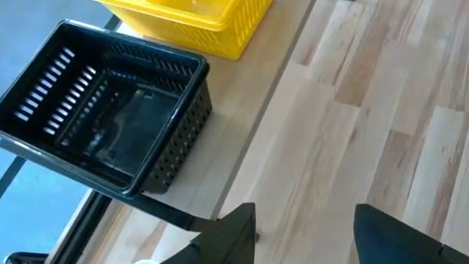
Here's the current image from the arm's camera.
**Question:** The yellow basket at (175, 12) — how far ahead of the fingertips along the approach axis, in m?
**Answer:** 0.20 m

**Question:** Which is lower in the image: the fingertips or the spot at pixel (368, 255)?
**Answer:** The spot at pixel (368, 255)

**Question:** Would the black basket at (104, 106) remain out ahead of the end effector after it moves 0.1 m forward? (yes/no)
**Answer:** Yes

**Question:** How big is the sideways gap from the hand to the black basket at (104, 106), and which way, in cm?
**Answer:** Left: 19 cm

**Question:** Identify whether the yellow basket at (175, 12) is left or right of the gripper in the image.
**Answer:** Left

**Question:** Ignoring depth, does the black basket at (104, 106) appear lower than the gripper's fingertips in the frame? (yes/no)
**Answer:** No

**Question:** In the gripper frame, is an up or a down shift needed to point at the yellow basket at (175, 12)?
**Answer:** Up

